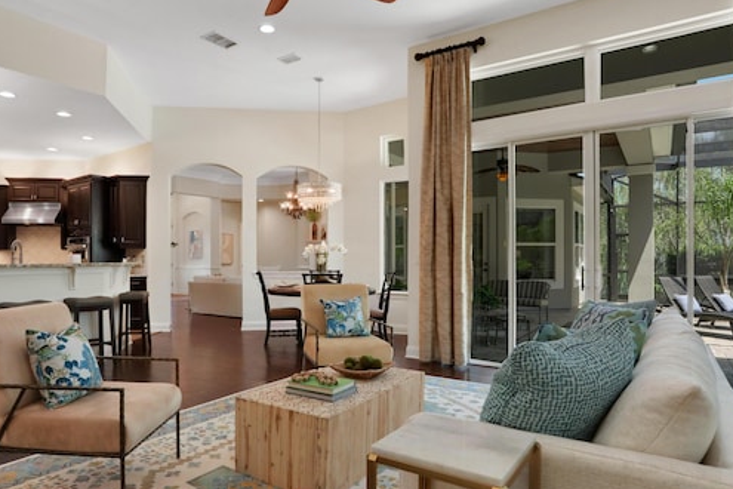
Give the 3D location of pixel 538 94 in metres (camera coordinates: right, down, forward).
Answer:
(1.78, -1.57, 5.24)

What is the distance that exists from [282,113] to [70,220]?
4135 mm

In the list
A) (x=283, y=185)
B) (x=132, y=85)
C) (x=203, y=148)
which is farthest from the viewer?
(x=283, y=185)

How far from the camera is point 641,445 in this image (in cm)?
132

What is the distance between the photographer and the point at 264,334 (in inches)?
283

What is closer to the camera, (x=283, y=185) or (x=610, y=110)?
(x=610, y=110)

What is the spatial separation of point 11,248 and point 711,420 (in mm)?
9808

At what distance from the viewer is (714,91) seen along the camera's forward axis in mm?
4367

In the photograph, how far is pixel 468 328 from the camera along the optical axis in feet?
17.8

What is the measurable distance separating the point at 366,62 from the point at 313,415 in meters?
4.97

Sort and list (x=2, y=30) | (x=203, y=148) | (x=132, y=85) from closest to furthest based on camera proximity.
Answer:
(x=2, y=30) < (x=132, y=85) < (x=203, y=148)

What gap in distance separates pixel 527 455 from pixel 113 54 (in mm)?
6177

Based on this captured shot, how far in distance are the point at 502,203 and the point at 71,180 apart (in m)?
7.03

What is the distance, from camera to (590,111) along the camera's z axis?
192 inches

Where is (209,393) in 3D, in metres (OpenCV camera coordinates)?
(-1.36, 1.29, 3.99)

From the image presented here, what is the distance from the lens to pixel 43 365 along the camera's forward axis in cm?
228

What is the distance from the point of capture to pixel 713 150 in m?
4.50

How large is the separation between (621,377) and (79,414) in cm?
230

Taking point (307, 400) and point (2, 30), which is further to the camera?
point (2, 30)

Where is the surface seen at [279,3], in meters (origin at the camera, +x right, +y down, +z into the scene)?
(-0.61, -1.65, 3.28)

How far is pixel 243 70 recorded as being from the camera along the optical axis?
6211 millimetres

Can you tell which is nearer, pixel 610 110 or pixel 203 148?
pixel 610 110

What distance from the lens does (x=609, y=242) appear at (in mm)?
4892
